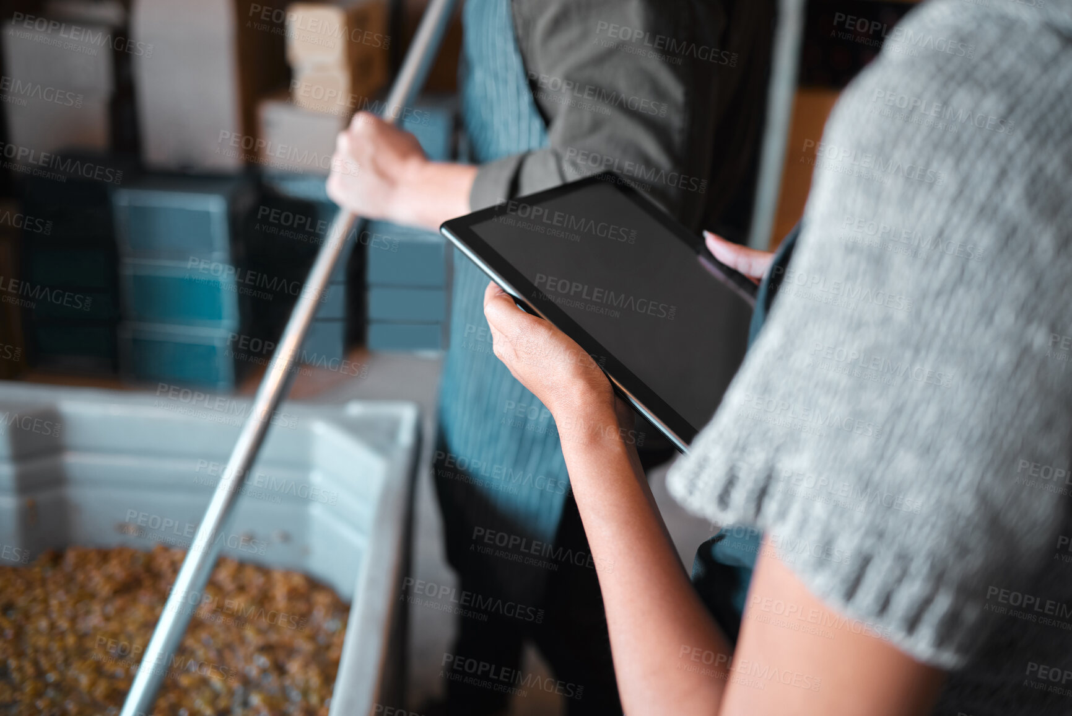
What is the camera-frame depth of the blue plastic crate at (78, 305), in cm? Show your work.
Edges: (27, 300), (119, 306)
Real span across the view ~ 21.7 cm
Span in the image = sqrt((119 - 27)**2 + (306 - 300)**2) = 92 px
Focal length ~ 770 px
Depth = focal length * real span / span in the image = 770 * 21.7 / 92 = 181.6 cm
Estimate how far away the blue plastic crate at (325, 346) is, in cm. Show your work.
Edges: (323, 320), (323, 366)
Real span across the view ~ 12.2 cm
Span in the image = 366 - 320 = 46 px
Depth = focal length * real span / span in the image = 770 * 12.2 / 46 = 204.2 cm
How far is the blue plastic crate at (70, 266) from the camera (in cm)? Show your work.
Edges: (25, 268), (116, 269)
Real span across the view ~ 20.7 cm
Span in the image = sqrt((116 - 25)**2 + (269 - 268)**2) = 91 px
Depth = focal length * real span / span in the image = 770 * 20.7 / 91 = 175.2 cm
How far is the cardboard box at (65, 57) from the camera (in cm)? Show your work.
Edges: (2, 48), (114, 62)
Real span across the view ~ 25.5 cm
Span in the image = sqrt((114 - 2)**2 + (62 - 48)**2) = 113 px
Depth = focal length * real span / span in the image = 770 * 25.5 / 113 = 173.8 cm
